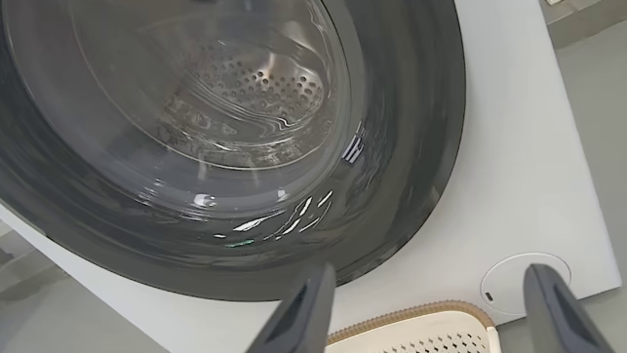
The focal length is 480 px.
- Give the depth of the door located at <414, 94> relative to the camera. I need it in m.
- 0.362 m
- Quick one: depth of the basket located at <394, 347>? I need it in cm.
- 55.0 cm
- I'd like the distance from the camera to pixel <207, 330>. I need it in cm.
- 62.9 cm
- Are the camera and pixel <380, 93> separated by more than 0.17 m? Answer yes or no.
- yes
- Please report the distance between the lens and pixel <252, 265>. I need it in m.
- 0.506 m
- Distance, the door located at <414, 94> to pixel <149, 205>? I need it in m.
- 0.302 m
